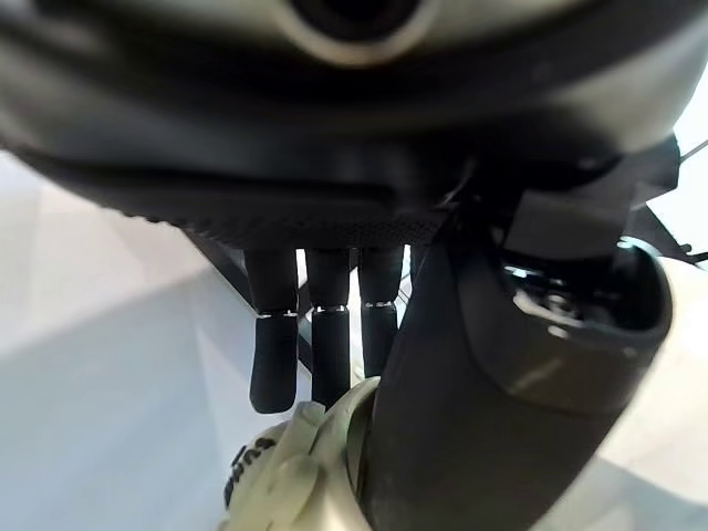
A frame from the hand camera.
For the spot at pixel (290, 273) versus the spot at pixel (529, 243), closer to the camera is the spot at pixel (529, 243).
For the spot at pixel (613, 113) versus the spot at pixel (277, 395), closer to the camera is the spot at pixel (613, 113).
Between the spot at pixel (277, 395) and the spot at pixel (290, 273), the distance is 0.052 m.
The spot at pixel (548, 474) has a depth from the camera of 0.065 m.
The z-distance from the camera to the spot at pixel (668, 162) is 0.070 m.
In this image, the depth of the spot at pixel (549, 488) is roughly 0.066 m.
